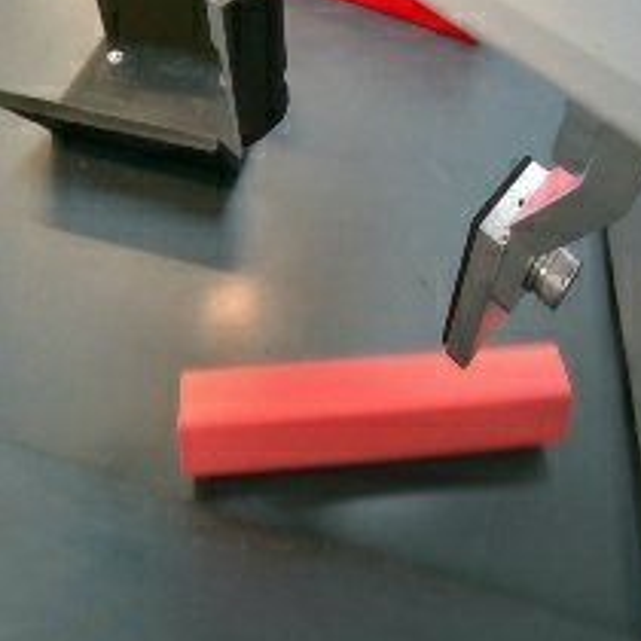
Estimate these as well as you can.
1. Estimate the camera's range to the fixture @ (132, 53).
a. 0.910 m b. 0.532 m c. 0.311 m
c. 0.311 m
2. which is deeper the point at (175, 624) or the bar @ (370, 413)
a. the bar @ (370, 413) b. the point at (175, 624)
a. the bar @ (370, 413)
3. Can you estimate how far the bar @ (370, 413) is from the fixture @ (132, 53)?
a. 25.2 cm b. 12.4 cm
a. 25.2 cm
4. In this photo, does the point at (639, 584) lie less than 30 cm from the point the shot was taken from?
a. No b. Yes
b. Yes
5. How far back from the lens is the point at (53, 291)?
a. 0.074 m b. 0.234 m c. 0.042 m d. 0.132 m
b. 0.234 m
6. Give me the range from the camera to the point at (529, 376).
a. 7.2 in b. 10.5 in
a. 7.2 in
